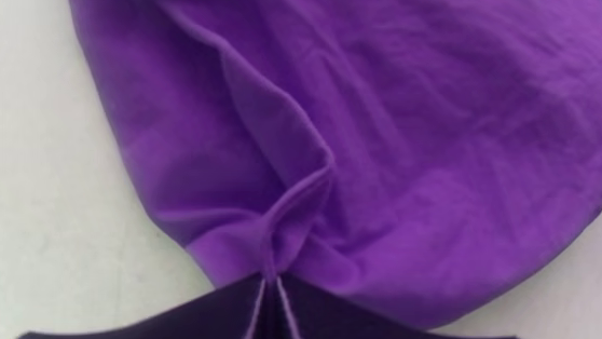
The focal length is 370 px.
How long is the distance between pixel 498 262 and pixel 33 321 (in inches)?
7.33

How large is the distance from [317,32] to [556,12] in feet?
0.515

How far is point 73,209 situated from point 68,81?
54mm

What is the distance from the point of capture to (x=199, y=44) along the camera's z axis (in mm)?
134

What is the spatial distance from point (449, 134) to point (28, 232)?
0.576 feet

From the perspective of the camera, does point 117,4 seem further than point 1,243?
Yes

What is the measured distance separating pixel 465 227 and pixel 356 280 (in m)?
0.051

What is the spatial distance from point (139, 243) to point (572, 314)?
23.7 centimetres

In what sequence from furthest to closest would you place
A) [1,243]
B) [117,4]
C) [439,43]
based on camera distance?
1. [439,43]
2. [117,4]
3. [1,243]

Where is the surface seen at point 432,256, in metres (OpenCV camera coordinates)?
(0.049, 0.031, 0.128)

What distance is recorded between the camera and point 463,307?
130mm

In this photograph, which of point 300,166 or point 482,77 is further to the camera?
point 482,77

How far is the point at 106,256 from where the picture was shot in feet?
0.397

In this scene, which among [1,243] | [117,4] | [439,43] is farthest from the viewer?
[439,43]

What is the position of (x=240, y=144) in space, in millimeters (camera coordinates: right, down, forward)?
(-21, -9, 128)

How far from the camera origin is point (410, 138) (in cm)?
14.5

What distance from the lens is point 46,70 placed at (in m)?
0.128

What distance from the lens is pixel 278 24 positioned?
0.463 feet

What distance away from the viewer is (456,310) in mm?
130

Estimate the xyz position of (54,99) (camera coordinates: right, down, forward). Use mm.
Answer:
(-100, -30, 126)

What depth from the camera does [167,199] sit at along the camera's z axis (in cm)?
12.0

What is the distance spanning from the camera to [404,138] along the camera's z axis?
0.474ft
